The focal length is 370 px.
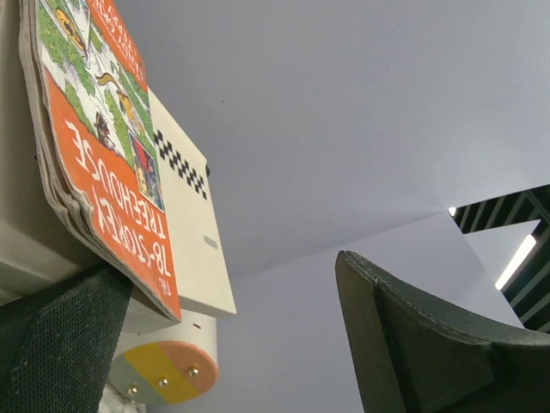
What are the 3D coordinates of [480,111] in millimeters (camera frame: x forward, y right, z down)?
(744, 397, -183)

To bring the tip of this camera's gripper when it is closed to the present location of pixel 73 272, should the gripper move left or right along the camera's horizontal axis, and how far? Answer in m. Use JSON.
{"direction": "left", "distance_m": 0.045}

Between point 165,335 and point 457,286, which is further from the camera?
point 457,286

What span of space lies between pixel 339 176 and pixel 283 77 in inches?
11.83

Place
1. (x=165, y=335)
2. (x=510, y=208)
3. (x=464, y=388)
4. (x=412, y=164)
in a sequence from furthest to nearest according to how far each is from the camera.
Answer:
(x=510, y=208) → (x=412, y=164) → (x=165, y=335) → (x=464, y=388)

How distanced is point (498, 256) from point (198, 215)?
1147 millimetres

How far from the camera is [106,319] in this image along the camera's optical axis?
0.379 feet

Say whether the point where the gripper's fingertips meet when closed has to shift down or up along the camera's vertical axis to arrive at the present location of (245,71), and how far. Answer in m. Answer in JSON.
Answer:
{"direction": "up", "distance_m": 0.221}

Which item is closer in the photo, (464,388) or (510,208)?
(464,388)

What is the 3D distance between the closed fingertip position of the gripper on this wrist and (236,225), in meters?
0.75

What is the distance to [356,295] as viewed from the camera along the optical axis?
125mm

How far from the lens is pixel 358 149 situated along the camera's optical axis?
758mm

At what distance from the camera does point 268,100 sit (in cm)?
60.8

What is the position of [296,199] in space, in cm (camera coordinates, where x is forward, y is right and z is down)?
(85.4, 4.8, -1.6)

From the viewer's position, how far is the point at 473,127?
77.9 centimetres

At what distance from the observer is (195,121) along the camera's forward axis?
0.61m

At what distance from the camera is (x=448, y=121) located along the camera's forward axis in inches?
29.44

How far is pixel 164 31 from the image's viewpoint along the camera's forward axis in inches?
18.86

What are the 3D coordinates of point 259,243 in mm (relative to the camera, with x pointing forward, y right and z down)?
(989, -41, 100)

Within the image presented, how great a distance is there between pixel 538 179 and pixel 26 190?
119.5cm

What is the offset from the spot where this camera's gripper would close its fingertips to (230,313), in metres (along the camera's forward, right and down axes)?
(0.307, -0.038, 0.111)

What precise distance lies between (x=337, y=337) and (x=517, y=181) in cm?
61.9

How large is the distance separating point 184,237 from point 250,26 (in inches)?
12.03

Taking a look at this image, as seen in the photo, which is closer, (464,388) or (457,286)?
(464,388)

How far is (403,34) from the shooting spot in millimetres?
568

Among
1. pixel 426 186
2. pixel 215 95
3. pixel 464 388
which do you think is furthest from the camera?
pixel 426 186

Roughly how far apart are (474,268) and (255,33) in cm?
79.1
